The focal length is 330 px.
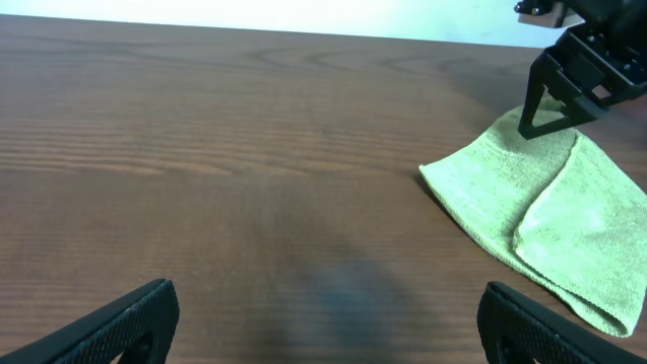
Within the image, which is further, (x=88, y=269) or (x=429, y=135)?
(x=429, y=135)

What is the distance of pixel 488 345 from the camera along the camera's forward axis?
3.55 inches

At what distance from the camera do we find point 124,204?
10.99 inches

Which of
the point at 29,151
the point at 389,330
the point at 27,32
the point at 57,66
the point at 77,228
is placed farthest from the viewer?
the point at 27,32

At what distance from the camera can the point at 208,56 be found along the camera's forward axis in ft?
1.575

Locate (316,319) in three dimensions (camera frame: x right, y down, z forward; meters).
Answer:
(-0.005, 0.095, 0.226)

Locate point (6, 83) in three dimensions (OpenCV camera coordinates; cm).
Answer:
(-37.3, -11.6, 38.7)

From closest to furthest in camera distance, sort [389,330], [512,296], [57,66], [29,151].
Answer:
[512,296] → [389,330] → [29,151] → [57,66]

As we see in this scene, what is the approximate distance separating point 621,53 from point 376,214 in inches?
8.72

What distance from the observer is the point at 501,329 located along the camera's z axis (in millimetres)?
84

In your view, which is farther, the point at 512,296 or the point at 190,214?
the point at 190,214

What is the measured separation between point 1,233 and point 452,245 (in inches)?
14.03

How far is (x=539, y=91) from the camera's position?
0.288 m

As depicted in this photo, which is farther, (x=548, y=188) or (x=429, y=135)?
(x=429, y=135)

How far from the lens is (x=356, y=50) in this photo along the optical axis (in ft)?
1.778

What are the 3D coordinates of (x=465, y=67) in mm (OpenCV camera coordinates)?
(233, -188, 537)

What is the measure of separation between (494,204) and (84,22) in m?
0.648

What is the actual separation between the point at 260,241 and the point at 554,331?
0.734 ft

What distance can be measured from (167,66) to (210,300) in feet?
1.163

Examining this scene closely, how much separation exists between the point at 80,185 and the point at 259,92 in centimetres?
22.2

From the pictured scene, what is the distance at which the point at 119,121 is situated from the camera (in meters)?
0.358

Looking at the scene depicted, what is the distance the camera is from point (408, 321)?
231 mm

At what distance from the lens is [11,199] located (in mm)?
273
